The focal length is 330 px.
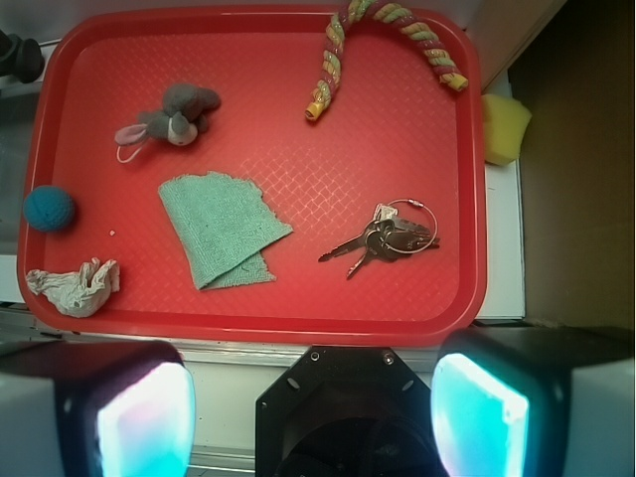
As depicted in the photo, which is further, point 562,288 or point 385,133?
point 385,133

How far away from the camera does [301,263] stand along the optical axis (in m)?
0.297

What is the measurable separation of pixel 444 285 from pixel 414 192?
0.089 m

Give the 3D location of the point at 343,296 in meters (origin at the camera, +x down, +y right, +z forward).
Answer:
(0.048, 0.037, 0.294)

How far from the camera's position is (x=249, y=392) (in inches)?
11.47

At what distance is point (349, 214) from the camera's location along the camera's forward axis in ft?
0.982

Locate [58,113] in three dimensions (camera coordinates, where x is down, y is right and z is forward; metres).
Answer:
(-0.134, -0.253, 0.319)

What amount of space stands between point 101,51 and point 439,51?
344 millimetres

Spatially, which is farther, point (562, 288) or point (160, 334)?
point (160, 334)

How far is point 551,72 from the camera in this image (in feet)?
0.800

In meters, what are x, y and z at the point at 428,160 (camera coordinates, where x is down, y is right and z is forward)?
(-0.077, 0.117, 0.301)

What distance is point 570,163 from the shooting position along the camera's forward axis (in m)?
0.231

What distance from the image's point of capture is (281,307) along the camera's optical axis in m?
0.295

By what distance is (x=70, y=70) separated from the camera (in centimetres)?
32.5

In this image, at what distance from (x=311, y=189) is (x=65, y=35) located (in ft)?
1.097

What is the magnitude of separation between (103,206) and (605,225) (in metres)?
0.409

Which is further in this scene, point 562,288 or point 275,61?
point 275,61

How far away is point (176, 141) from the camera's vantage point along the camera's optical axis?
0.959 feet

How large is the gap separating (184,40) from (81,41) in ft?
0.385

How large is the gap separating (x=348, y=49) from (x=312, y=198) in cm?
15.3

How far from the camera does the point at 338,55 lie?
30.2 cm
